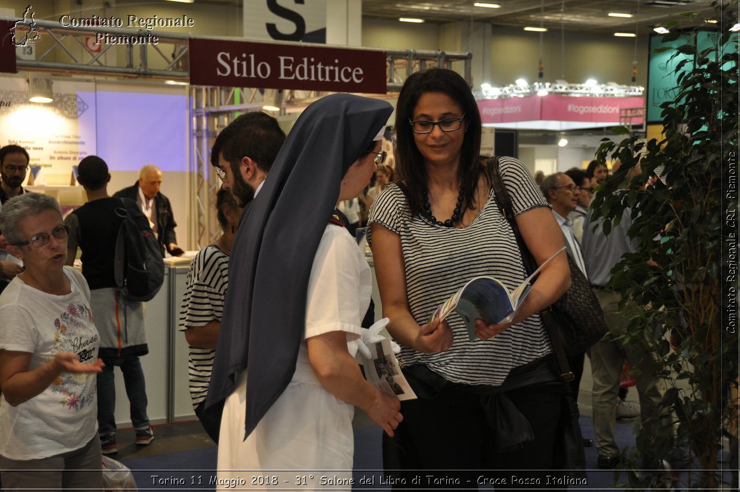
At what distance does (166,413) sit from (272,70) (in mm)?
2864

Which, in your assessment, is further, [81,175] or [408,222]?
[81,175]

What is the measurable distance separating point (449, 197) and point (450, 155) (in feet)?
0.38

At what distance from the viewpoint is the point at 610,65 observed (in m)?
15.3

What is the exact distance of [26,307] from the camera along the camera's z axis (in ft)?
7.18

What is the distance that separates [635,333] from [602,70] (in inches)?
562

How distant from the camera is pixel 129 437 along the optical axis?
5027 millimetres

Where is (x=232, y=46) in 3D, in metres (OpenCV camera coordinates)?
(-1.11, -1.61, 6.11)

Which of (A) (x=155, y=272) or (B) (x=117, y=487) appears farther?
(A) (x=155, y=272)

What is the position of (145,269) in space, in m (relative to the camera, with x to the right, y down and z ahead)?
(-1.38, 0.15, 4.65)

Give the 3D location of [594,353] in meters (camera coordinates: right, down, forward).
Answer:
(1.34, 0.64, 4.52)

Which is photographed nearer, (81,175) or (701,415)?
(701,415)

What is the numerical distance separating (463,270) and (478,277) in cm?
30

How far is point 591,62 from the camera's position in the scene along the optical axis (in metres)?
15.2

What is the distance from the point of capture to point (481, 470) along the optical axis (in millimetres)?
1997

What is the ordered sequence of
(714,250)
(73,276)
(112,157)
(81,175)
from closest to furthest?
(714,250)
(73,276)
(81,175)
(112,157)

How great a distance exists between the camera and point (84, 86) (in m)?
10.4

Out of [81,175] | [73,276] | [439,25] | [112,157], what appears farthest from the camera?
[439,25]

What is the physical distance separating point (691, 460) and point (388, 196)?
3.62 ft

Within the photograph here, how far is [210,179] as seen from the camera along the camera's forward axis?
1141cm

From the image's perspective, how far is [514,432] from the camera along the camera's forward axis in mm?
1861

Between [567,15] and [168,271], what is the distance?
10.8 meters

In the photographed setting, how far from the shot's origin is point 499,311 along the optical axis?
169 centimetres
